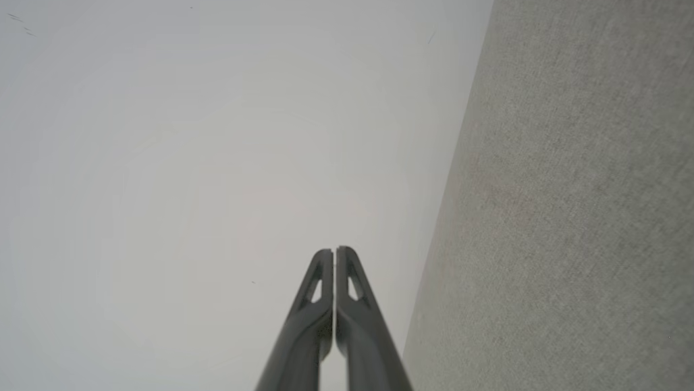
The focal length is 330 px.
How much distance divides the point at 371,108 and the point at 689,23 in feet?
1.297

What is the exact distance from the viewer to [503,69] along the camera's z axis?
0.935ft

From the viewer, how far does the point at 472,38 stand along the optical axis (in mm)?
485

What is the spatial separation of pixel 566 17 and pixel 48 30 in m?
0.590

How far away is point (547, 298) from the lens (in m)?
0.208

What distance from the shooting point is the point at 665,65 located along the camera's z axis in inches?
5.58

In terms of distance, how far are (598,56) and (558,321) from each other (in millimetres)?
146

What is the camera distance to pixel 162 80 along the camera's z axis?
46.7 cm

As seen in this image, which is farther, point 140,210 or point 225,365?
point 225,365

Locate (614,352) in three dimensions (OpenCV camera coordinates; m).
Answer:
(0.126, 0.074, 0.160)

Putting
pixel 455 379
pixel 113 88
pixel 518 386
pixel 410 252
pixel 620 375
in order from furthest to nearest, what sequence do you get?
pixel 410 252
pixel 113 88
pixel 455 379
pixel 518 386
pixel 620 375

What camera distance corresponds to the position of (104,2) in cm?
42.1

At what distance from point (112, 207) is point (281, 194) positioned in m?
0.281

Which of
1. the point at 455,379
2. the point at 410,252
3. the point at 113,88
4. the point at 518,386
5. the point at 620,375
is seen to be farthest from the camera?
the point at 410,252

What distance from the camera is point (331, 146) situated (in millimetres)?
526

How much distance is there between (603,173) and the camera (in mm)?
171

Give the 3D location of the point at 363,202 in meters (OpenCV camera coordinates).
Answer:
(0.028, 0.012, 0.568)

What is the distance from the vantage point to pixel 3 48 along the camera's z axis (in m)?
0.424

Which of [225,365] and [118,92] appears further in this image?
[225,365]

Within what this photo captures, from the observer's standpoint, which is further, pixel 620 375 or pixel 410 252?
pixel 410 252

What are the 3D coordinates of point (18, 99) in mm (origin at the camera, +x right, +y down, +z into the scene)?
(-479, -141, 451)

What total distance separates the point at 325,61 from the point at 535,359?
1.392 ft

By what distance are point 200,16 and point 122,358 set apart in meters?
0.671
